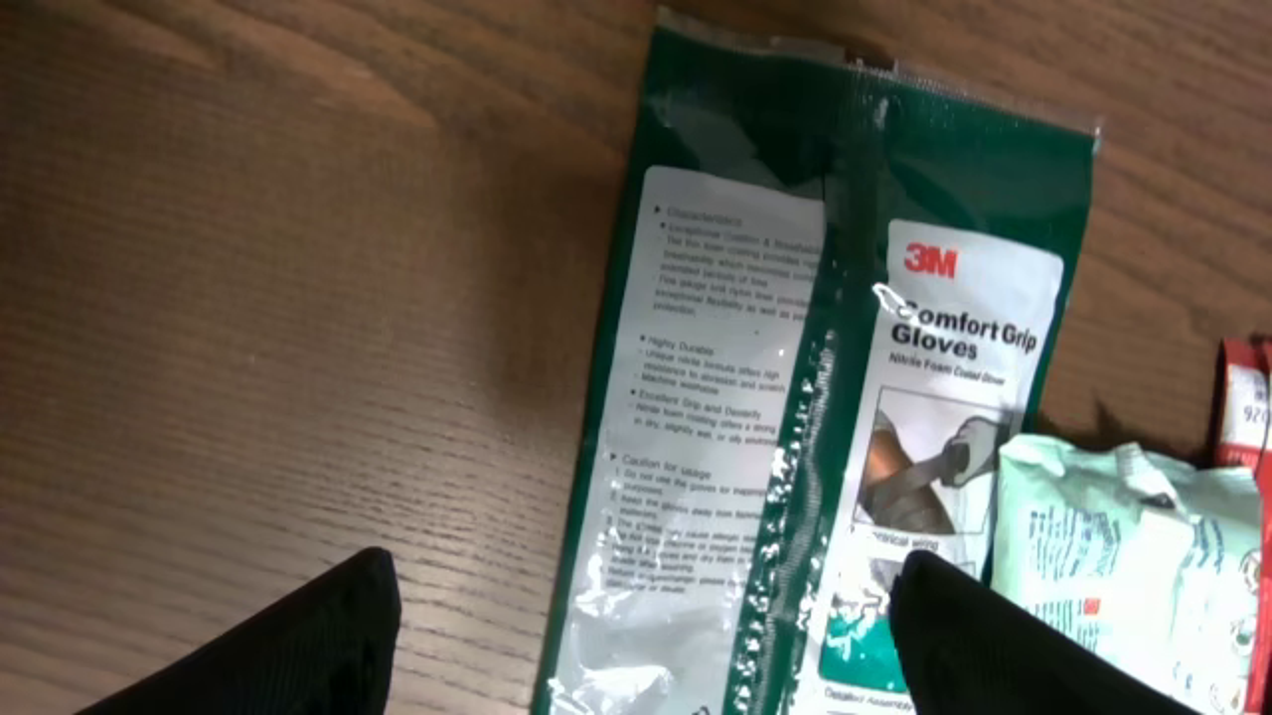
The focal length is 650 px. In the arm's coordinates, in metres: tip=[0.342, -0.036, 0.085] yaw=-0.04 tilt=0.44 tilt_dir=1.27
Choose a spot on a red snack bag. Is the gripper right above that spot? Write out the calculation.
Red snack bag: pixel (1243, 447)
Where the gripper would land: (598, 470)
Gap right in the image ≈ 0.204 m
Gap up in the image ≈ 0.004 m
Image right, in the arm's axes = (cos(yaw), sin(yaw)) = (cos(-0.04), sin(-0.04)) = (0.999, -0.040)
Image up, in the arm's axes = (-sin(yaw), cos(yaw)) = (0.040, 0.999)
Move = gap right * image right + gap up * image up = 0.204 * (0.999, -0.040) + 0.004 * (0.040, 0.999) = (0.204, -0.004) m
Target = tip + move = (0.342, -0.036) + (0.204, -0.004) = (0.546, -0.040) m
Length of the move = sqrt(0.204^2 + (-0.004)^2) = 0.204 m
Lined up (within 0.02 m)? 0.204 >= 0.02, so no
